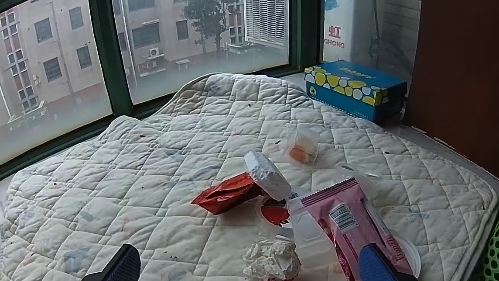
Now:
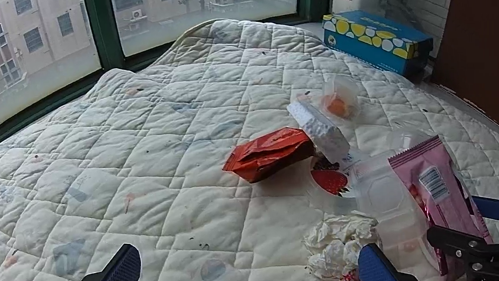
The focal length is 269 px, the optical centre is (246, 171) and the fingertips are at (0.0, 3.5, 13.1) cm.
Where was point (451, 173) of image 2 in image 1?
[362, 208]
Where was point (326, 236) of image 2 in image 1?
[257, 253]
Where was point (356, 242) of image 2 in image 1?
[272, 257]
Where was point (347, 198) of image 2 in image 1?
[286, 228]
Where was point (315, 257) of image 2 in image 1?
[246, 268]
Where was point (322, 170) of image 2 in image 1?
[271, 206]
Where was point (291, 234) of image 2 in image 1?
[238, 253]
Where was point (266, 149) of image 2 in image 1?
[225, 189]
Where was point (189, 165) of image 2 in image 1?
[172, 200]
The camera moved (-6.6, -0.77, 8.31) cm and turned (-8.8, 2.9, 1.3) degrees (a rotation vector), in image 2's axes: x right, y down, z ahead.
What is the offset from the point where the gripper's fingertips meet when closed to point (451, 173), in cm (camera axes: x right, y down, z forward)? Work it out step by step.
In image 1: (362, 208)
Lens distortion: too large to triangulate
Depth by eye ~ 19.0 cm
Right of the camera ~ 18.4 cm
Down from the camera ~ 0.2 cm
From the fingertips = (right, down, depth) - fingertips = (18.4, 0.2, 19.0) - (0.0, 3.5, 13.1) = (18.4, -3.3, 5.9) cm
Would the fingertips close on that exact spot? no
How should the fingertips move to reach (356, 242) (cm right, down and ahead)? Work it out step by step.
In image 1: (272, 257)
Lens distortion: too large to triangulate
Depth by eye ~ 17.8 cm
Right of the camera ~ 7.9 cm
Down from the camera ~ 5.1 cm
From the fingertips = (right, down, depth) - fingertips = (7.9, 5.1, 17.8) - (0.0, 3.5, 13.1) = (7.9, 1.6, 4.7) cm
Would the fingertips close on that exact spot? no
